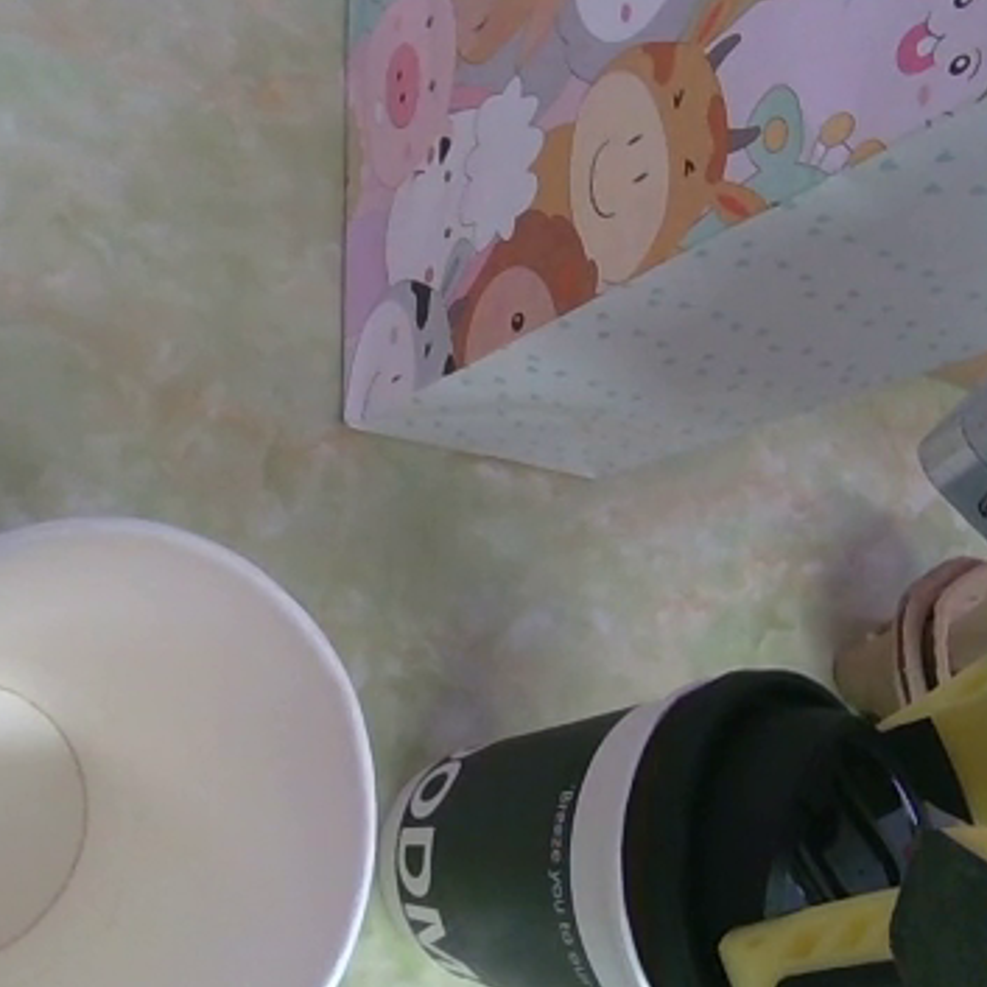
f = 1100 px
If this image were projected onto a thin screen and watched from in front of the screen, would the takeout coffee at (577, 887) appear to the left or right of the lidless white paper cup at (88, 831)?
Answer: Right
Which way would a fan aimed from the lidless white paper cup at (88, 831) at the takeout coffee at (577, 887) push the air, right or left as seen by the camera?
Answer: Right
